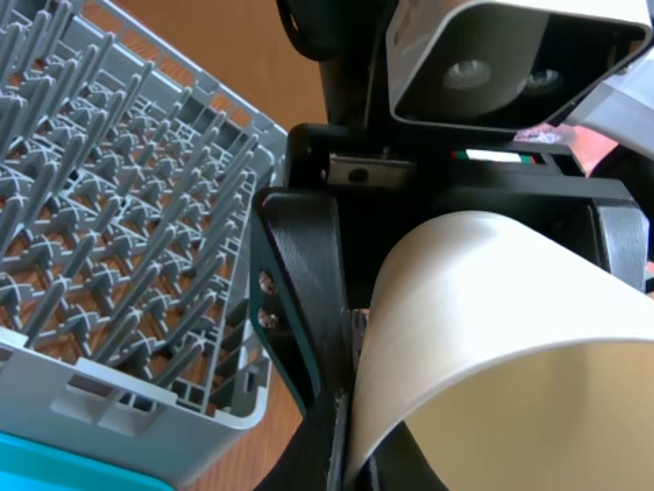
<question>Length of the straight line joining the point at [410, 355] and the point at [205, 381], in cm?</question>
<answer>Approximately 39 centimetres</answer>
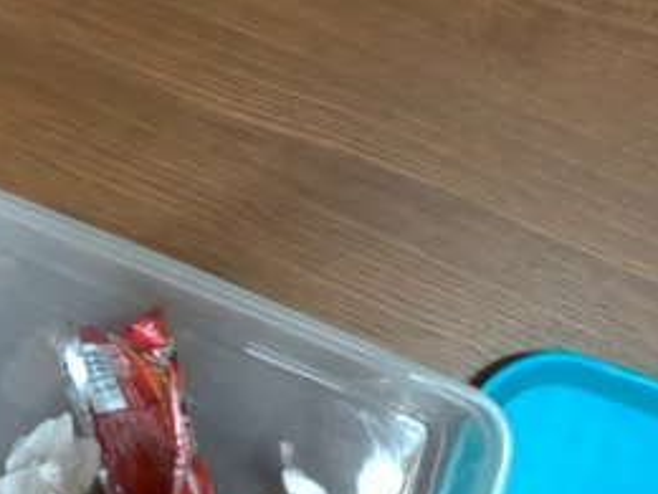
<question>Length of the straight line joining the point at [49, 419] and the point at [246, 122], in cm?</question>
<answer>Approximately 18 centimetres</answer>
